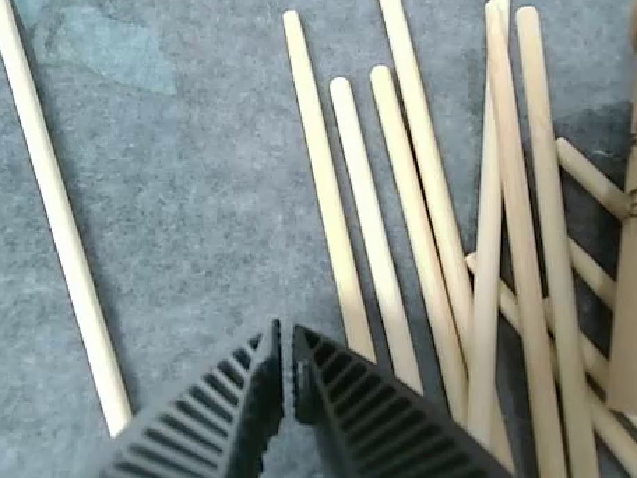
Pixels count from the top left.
Pixel [211, 246] is how far from the camera?
Options: 68 millimeters | 159 millimeters | 104 millimeters | 243 millimeters
159 millimeters
What distance is there between pixel [214, 120] and pixel [222, 327]?
Options: 14 millimeters | 7 millimeters | 28 millimeters | 55 millimeters
55 millimeters
Camera distance of pixel [222, 327]?
Options: 327 millimeters | 72 millimeters | 154 millimeters | 697 millimeters
154 millimeters
Let me check the distance from pixel [73, 347] to pixel [470, 350].
Options: 46 millimeters | 95 millimeters
95 millimeters
Estimate, in the real 3D scene, the distance from pixel [211, 246] to pixel [527, 464].
Options: 49 millimeters | 91 millimeters | 168 millimeters | 27 millimeters
91 millimeters
Where along the depth axis is pixel [73, 347], counting from the camera?
Options: 463 millimeters | 266 millimeters | 153 millimeters | 88 millimeters
153 millimeters
Are the camera and pixel [470, 350] separated by more than 300 millimeters?
Options: Yes | No
No
